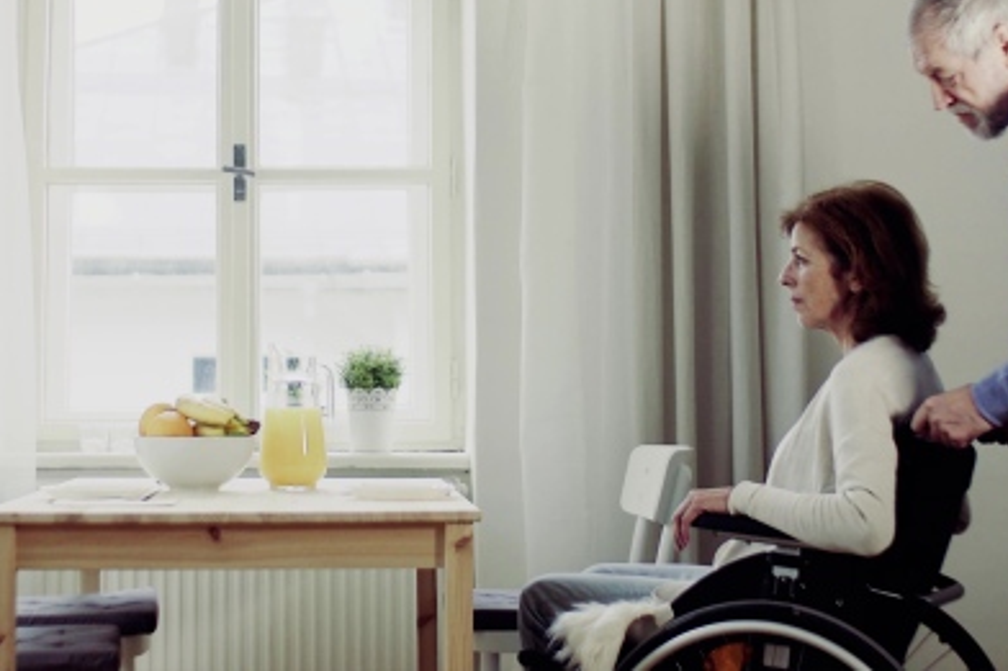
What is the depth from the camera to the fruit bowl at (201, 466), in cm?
234.6
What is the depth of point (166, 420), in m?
2.352
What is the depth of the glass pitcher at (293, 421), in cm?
246.5
